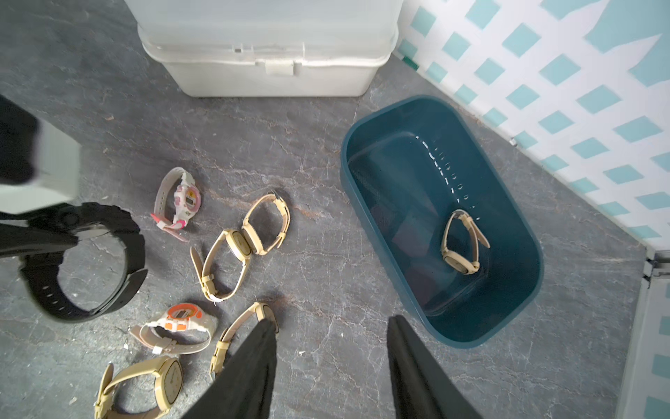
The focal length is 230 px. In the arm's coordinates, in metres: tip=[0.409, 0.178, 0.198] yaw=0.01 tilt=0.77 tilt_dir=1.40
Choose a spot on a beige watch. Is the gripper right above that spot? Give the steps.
Beige watch: pixel (164, 367)
Going straight down, the gripper lands at: (303, 298)
Gap right in the picture ≈ -0.125 m
Gap up in the picture ≈ -0.053 m
Picture right, in the arm's axes = (cos(yaw), sin(yaw)) = (cos(0.01), sin(0.01)) = (1.000, 0.010)
Picture up, in the arm's axes = (-sin(yaw), cos(yaw)) = (-0.010, 1.000)
Move = gap right × picture right + gap up × picture up = -0.125 × (1.000, 0.010) + (-0.053) × (-0.010, 1.000) = (-0.124, -0.054) m
New position = tip + move = (0.409, 0.178) + (-0.124, -0.054) = (0.285, 0.124) m
Distance to move = √((-0.124)² + (-0.054)²) = 0.135 m
Lined up (within 0.02 m)? 0.135 ≥ 0.02, so no
